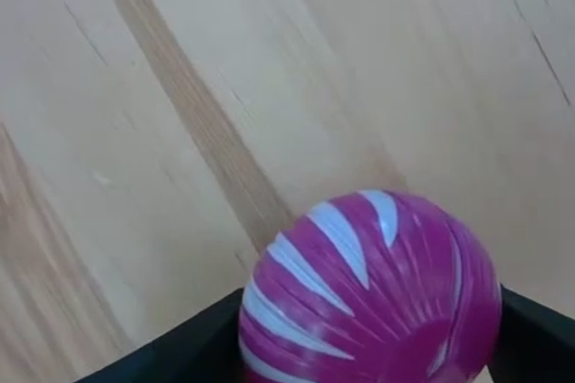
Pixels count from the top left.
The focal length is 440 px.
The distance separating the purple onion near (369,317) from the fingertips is 3.5 cm.
